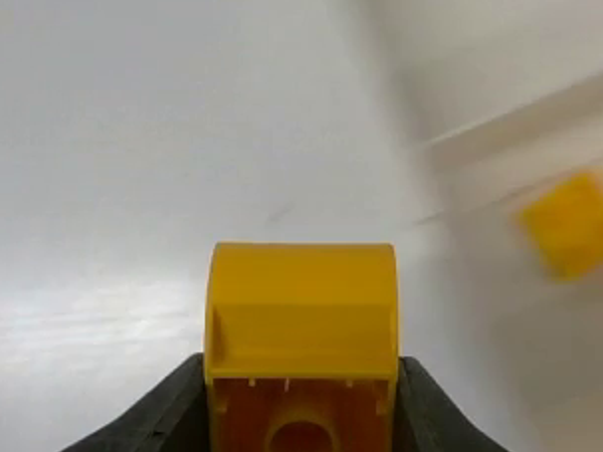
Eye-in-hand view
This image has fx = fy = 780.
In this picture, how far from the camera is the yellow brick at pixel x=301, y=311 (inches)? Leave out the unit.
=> 5
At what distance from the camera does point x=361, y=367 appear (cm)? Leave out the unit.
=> 12
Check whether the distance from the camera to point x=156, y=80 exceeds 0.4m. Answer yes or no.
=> No
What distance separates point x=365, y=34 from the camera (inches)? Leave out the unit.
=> 12
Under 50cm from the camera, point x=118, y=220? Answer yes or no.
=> Yes
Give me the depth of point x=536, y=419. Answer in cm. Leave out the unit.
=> 29
